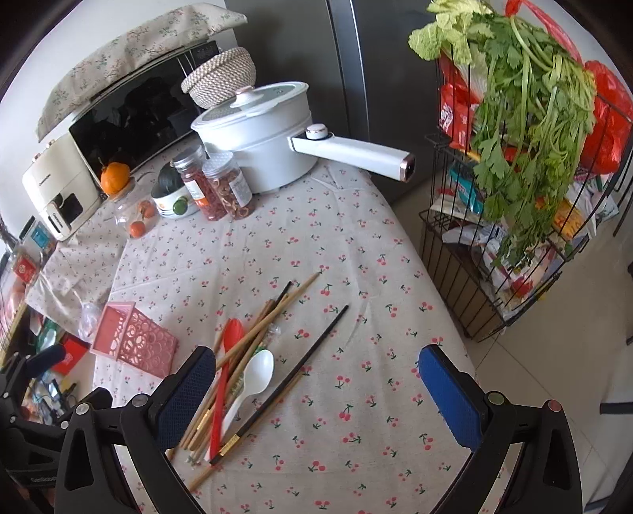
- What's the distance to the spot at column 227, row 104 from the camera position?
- Approximately 37.8 cm.
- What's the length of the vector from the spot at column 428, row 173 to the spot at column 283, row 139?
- roughly 67.9 cm
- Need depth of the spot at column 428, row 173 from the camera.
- It's about 80.8 cm away.
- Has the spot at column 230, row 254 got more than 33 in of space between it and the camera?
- No.
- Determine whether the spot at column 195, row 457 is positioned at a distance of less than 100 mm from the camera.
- No.
